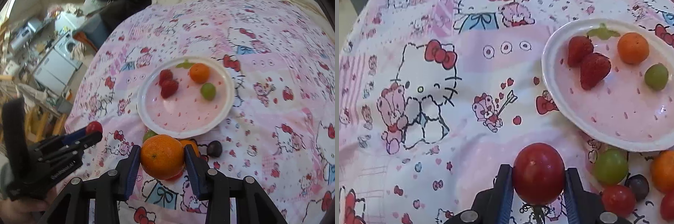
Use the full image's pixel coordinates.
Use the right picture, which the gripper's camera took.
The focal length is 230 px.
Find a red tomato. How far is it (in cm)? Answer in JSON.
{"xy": [539, 174], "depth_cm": 11.0}
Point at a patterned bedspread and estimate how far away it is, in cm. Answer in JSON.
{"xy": [425, 85], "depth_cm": 22.6}
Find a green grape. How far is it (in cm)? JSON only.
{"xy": [656, 77], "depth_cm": 25.2}
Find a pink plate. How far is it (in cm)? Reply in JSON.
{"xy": [666, 134], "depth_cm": 22.1}
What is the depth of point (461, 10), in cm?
30.0
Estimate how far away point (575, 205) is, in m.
0.09
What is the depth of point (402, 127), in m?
0.21
